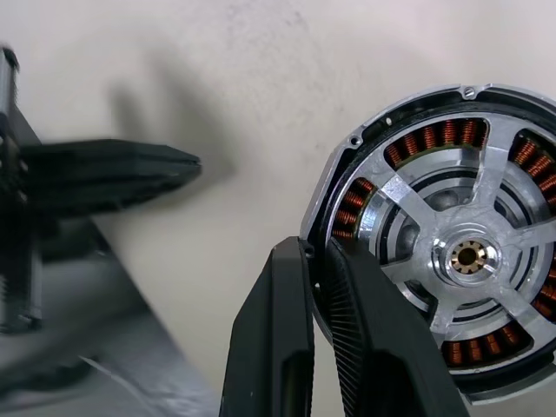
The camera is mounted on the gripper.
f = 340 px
Input: Which is the more faraway one, pixel (300, 71) or the spoked rotor at (409, 197)?
Output: Probably pixel (300, 71).
Input: Estimate the true distance between the spoked rotor at (409, 197) and the motor housing at (426, 139). Use m.
Output: Estimated: 0.017 metres.
Input: From the camera's viewpoint, is pixel (344, 91) closer in than the motor housing at (426, 139)?
Output: No
Input: How far is it from pixel (344, 91) over to pixel (541, 317) (m)?
Output: I'd say 0.143 metres.
Input: I need to know: is pixel (319, 225) over 0.074 metres from the camera?
Output: Yes
Input: Which one is farther, camera-wise: pixel (483, 135) or pixel (260, 84)?
Output: Pixel (260, 84) lies farther out.
